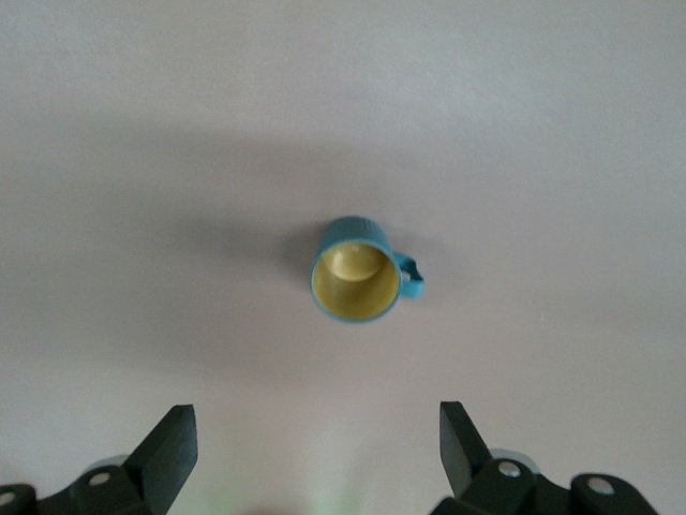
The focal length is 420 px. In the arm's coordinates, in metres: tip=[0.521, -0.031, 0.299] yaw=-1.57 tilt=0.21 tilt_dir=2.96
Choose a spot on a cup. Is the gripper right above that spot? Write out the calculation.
Cup: pixel (360, 278)
Where the gripper would land: (340, 245)
Error right in the picture ≈ 0.019 m
Error up in the picture ≈ -0.055 m
Picture right, in the arm's axes = (cos(yaw), sin(yaw)) = (cos(-1.57), sin(-1.57)) = (0.001, -1.000)
Picture up, in the arm's axes = (-sin(yaw), cos(yaw)) = (1.000, 0.001)
Move = error right · picture right + error up · picture up = 0.019 · (0.001, -1.000) + (-0.055) · (1.000, 0.001) = (-0.055, -0.019) m
New position = tip + move = (0.521, -0.031) + (-0.055, -0.019) = (0.466, -0.050) m
Distance to move = √((-0.055)² + (-0.019)²) = 0.058 m
Lined up (within 0.02 m)? 0.058 ≥ 0.02, so no
